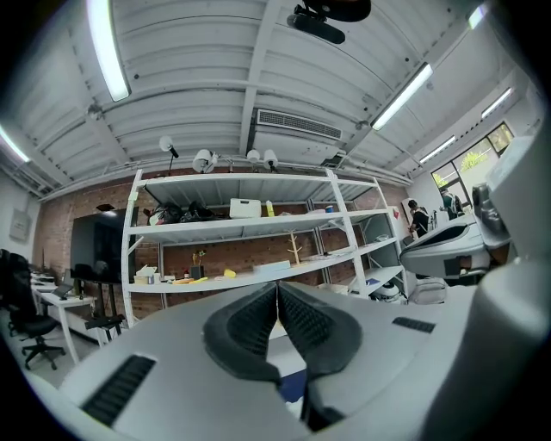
Roughly how far is the point at 246,225 from the brick wall @ 216,258 in the actual scene? Report lengths in cm. 74 centimetres
